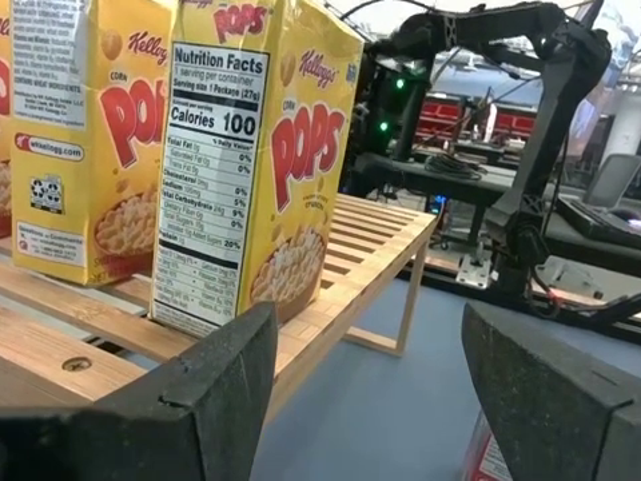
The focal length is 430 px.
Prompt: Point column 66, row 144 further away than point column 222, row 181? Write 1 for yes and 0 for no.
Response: 1

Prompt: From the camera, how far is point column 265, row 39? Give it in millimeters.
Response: ~123 mm

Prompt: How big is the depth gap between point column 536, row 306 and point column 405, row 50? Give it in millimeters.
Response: ~134 mm

